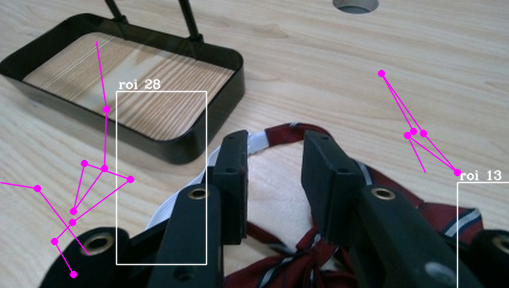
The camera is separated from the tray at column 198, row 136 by 17 cm.
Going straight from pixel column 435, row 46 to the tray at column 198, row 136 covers 23 cm.
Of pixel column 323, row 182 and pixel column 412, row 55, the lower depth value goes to pixel column 323, row 182.
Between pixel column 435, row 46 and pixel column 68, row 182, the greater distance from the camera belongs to pixel column 435, row 46.
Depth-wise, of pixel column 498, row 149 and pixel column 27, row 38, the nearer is pixel column 498, row 149.
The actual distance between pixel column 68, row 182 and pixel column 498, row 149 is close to 30 cm.
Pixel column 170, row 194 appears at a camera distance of 17 cm.
